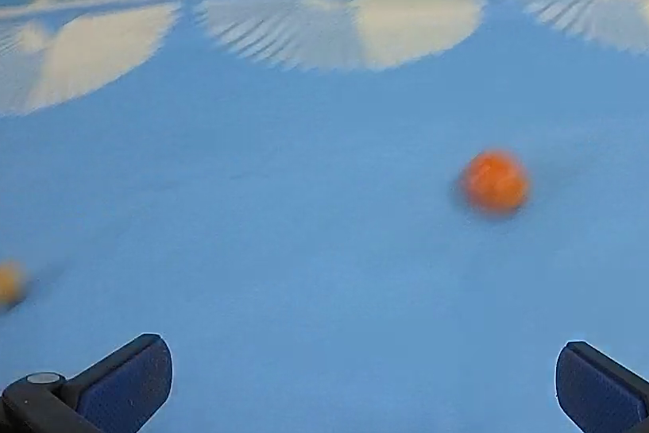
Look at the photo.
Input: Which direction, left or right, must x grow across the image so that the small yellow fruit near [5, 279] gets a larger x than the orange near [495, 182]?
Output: left
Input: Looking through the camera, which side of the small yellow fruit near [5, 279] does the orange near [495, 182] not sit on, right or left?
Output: left
